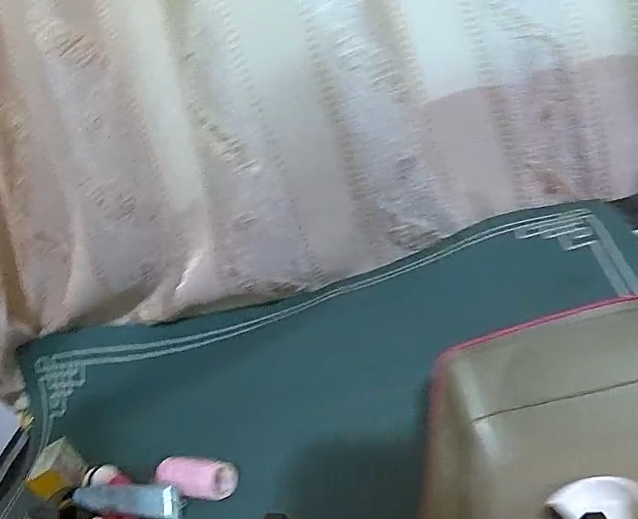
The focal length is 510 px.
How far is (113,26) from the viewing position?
472 mm

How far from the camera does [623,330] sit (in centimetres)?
24.3

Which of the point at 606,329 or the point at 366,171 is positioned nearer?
the point at 606,329

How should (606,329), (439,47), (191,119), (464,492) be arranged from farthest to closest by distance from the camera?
(191,119) → (439,47) → (606,329) → (464,492)

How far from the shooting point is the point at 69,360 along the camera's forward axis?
64.3 centimetres

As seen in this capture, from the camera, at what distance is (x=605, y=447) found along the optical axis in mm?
221

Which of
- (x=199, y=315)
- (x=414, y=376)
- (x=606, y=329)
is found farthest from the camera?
(x=199, y=315)

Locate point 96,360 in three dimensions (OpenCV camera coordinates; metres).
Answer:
(-0.312, 0.118, 0.648)

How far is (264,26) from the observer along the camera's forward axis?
43.1 cm

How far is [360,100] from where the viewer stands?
1.495 ft

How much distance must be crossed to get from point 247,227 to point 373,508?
335 mm

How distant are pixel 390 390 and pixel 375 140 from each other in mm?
242

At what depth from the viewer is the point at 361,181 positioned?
0.503 meters

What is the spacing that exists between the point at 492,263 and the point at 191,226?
13.05 inches

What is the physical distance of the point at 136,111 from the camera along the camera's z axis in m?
0.514

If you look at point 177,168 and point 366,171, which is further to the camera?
point 177,168

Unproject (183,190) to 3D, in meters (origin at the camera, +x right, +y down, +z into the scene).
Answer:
(-0.153, -0.081, 0.556)

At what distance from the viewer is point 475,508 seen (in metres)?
0.225

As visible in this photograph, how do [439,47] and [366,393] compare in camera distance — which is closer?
[366,393]

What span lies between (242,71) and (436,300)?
0.918ft

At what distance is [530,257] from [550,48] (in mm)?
223

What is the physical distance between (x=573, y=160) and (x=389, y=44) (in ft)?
0.752

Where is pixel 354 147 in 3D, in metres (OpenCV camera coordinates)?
(0.030, -0.108, 0.483)
